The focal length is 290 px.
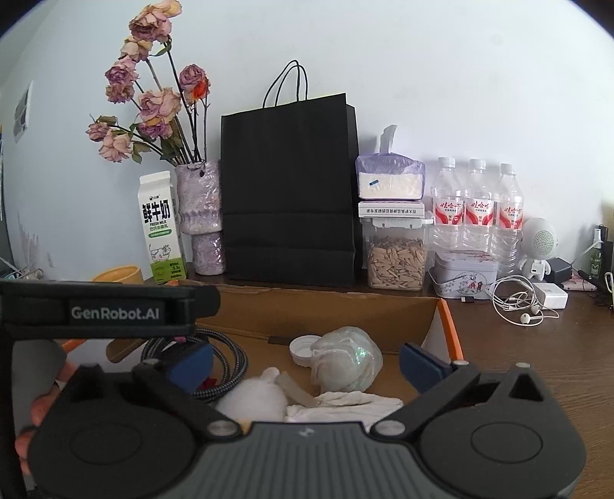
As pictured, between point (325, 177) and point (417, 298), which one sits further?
point (325, 177)

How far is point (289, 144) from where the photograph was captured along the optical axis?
45.2cm

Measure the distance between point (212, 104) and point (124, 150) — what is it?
0.788 feet

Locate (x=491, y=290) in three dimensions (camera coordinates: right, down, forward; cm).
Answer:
(30.2, 2.2, 39.9)

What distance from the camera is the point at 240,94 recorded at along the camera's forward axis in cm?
53.9

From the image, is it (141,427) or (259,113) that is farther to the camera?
(259,113)

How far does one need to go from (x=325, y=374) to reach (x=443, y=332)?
0.106 metres

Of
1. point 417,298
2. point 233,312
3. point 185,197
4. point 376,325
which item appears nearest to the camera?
point 417,298

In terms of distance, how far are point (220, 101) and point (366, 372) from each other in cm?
64.6

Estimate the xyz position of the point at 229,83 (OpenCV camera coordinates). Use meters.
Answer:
(-0.183, -0.449, 0.536)

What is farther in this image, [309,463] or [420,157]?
[420,157]

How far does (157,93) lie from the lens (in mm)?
383

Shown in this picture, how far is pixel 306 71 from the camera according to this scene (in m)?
0.483

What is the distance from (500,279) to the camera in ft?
1.316

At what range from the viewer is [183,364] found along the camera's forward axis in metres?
0.098

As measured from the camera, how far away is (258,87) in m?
0.523

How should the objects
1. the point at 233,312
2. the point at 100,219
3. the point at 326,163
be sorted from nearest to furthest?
the point at 233,312 → the point at 326,163 → the point at 100,219

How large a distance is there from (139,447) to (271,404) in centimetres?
14.6

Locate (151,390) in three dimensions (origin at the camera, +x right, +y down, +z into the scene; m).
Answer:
(-0.044, 0.032, 0.067)

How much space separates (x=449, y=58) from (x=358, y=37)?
0.188 meters

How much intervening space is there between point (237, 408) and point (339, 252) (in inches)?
13.66

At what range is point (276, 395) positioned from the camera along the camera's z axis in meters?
0.191

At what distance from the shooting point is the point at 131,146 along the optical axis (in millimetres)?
470
